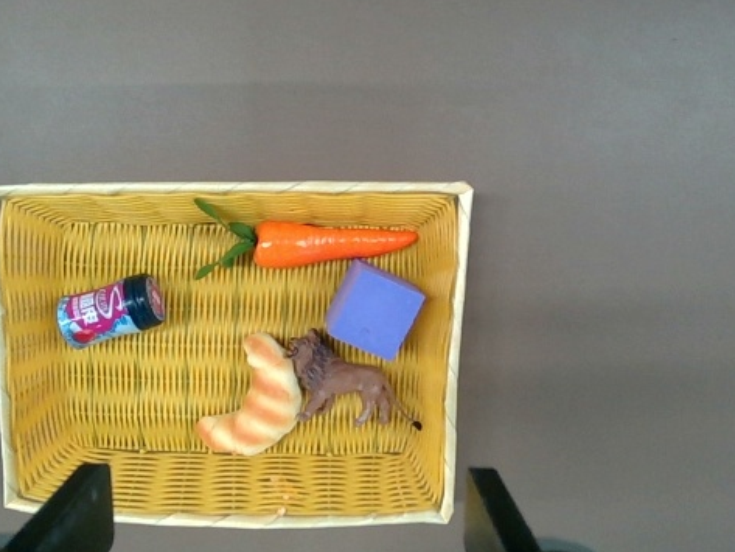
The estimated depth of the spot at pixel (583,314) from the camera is 572mm.
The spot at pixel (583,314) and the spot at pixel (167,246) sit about 389mm from each other.
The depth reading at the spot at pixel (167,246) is 533mm.
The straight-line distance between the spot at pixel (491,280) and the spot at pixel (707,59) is 273mm.
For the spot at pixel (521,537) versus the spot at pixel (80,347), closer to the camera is the spot at pixel (521,537).
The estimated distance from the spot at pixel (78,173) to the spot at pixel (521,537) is 518mm.
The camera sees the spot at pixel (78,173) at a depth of 524mm.
